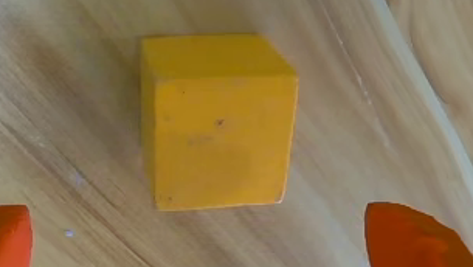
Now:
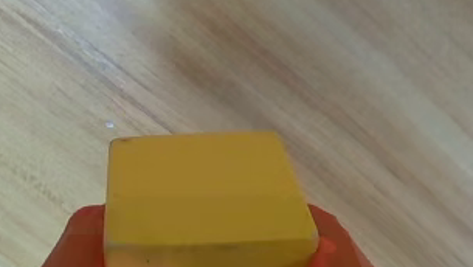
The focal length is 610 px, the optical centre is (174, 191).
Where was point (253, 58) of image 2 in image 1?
hidden
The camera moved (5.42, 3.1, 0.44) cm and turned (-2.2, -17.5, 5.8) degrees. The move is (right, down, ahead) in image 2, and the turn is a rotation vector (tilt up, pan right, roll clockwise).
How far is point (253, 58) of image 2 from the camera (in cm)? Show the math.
Match in image 1: hidden, so can't triangulate
Depth by eye: about 20.2 cm
